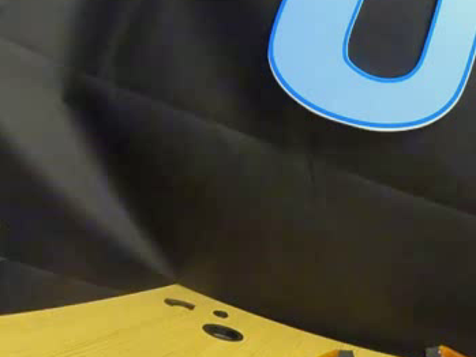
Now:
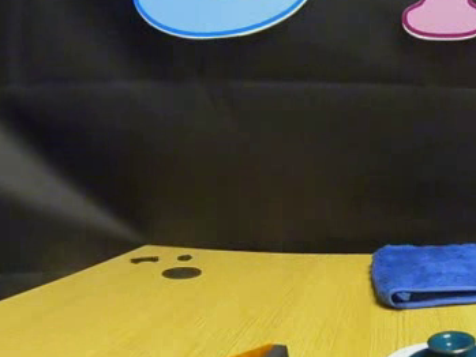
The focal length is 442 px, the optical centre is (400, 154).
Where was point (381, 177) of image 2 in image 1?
[441, 297]
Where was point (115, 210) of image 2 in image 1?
[158, 243]
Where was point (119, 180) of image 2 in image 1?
[178, 217]
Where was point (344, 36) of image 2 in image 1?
[462, 161]
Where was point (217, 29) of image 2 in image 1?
[344, 113]
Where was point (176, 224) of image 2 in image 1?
[213, 275]
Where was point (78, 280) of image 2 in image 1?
[110, 308]
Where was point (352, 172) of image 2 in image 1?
[417, 286]
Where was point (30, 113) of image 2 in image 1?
[109, 116]
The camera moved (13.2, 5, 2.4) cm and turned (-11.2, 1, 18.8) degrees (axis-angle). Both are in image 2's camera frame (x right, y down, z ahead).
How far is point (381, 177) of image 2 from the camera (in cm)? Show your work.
Match in image 1: (441, 297)
Lens distortion: too large to triangulate
Depth by eye ≈ 63.5 cm
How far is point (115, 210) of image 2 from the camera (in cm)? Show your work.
Match in image 1: (158, 243)
Lens distortion: too large to triangulate
Depth by eye ≈ 61.5 cm
